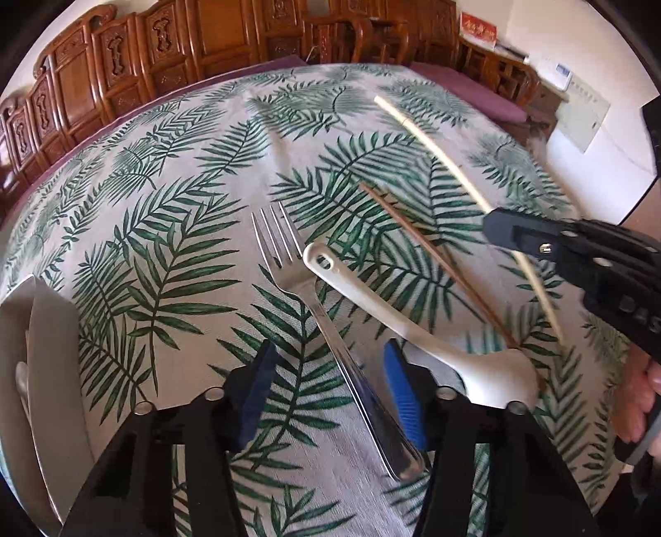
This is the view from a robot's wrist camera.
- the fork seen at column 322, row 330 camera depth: 136 mm.
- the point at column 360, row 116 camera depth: 251 mm.
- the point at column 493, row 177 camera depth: 212 mm.
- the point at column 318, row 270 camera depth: 142 mm.
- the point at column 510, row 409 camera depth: 61 mm.
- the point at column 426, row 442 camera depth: 61 mm.
